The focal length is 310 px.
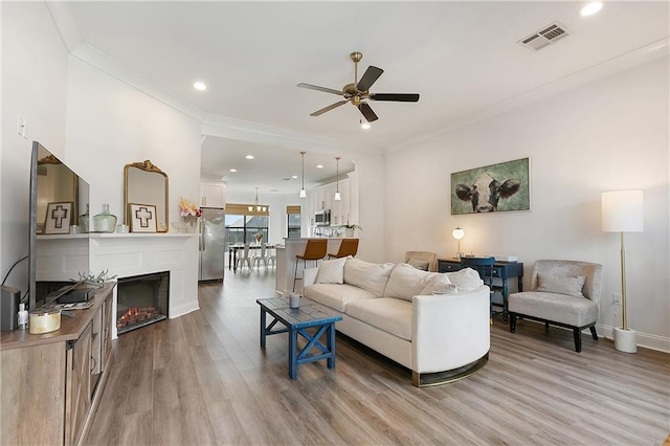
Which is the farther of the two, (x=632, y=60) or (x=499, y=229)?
(x=499, y=229)

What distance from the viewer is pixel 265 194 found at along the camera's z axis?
1224 cm

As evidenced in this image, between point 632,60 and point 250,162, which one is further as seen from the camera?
point 250,162

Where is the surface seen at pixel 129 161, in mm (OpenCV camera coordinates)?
(-2459, -732, 3693)

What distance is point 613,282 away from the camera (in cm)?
343

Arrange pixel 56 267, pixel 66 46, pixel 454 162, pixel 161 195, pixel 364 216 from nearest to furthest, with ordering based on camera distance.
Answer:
pixel 56 267
pixel 66 46
pixel 161 195
pixel 454 162
pixel 364 216

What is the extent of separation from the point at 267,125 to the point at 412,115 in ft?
8.00

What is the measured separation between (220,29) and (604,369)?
4562 mm

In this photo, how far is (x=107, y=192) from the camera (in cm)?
347

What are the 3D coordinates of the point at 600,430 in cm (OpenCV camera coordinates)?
(159, 125, 185)

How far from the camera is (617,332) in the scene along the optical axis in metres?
3.14

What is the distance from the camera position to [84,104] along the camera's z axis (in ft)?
10.6

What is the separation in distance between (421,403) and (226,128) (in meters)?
4.72

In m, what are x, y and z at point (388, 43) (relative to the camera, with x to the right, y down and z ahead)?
(0.52, -1.74, 2.99)

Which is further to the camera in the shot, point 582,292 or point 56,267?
point 582,292

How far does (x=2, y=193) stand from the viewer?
1867mm

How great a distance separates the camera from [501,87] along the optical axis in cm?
394

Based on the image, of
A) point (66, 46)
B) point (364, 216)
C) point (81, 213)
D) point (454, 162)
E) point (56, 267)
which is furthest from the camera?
point (364, 216)

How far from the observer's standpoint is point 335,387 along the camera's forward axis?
2.35 m

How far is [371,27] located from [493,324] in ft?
12.4

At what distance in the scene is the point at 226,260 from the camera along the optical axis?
1155 centimetres

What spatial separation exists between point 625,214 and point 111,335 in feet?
17.0

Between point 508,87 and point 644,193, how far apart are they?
1887 mm
